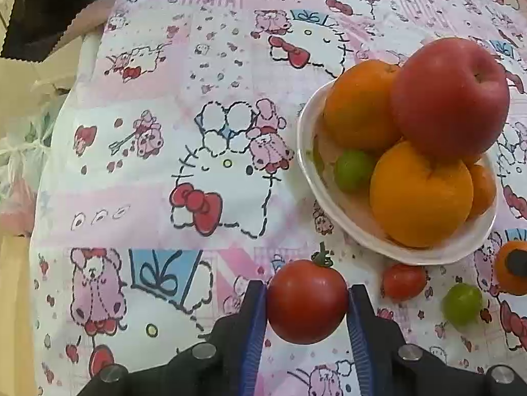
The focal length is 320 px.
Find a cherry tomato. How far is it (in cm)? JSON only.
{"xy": [404, 282], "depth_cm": 21.5}
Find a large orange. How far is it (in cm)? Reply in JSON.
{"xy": [421, 202], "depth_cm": 20.1}
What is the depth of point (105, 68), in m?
0.270
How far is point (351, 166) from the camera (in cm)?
24.2
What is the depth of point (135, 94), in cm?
26.0
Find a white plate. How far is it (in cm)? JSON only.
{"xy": [347, 211], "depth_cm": 24.3}
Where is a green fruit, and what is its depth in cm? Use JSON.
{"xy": [463, 299], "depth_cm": 21.7}
